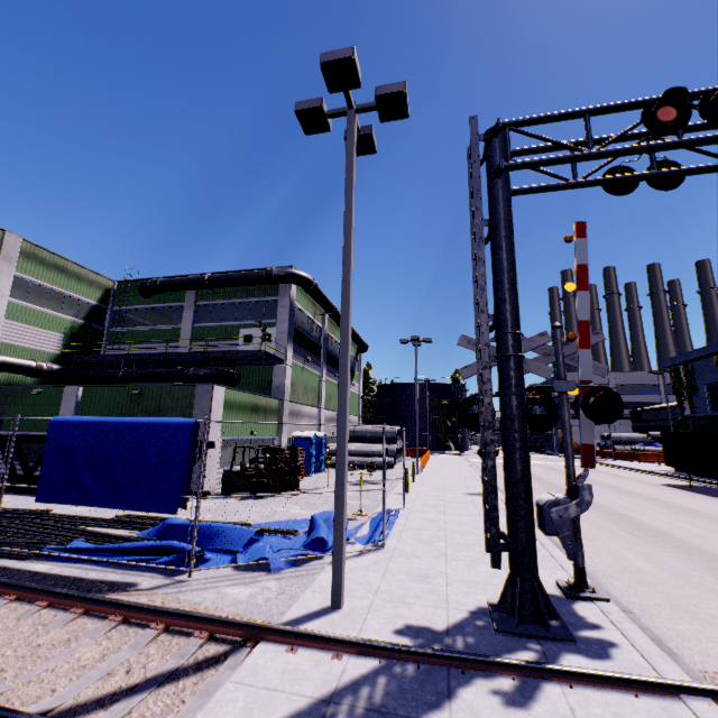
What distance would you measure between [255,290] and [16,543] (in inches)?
833

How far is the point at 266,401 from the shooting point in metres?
22.8

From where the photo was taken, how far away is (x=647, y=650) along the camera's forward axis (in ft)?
16.0

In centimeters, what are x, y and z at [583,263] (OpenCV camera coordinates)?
(489, -208, 780)

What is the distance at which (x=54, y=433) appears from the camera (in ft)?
28.0

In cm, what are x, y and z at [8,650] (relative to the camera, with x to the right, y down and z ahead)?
(-455, 378, 466)

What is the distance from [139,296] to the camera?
2972cm

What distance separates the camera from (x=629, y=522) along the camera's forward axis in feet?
44.5

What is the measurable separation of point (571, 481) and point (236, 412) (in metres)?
16.5

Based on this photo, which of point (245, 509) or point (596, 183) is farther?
point (245, 509)

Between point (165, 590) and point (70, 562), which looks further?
point (70, 562)

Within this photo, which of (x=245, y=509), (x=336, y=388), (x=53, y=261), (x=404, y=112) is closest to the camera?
(x=404, y=112)

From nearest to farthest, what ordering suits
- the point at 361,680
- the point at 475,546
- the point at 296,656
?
the point at 361,680 → the point at 296,656 → the point at 475,546

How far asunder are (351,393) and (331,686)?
40.5 metres

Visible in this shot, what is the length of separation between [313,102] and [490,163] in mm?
4007

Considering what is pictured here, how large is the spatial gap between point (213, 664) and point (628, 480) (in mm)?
31880

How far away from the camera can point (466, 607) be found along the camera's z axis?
6012 mm

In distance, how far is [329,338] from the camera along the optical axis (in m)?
36.5

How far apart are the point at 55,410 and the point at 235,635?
20348 millimetres

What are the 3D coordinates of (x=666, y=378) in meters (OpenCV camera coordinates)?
(55.70, 3.55, 64.94)

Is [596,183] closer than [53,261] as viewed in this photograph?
Yes

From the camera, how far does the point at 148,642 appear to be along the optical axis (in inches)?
193

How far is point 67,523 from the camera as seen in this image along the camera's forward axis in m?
10.4
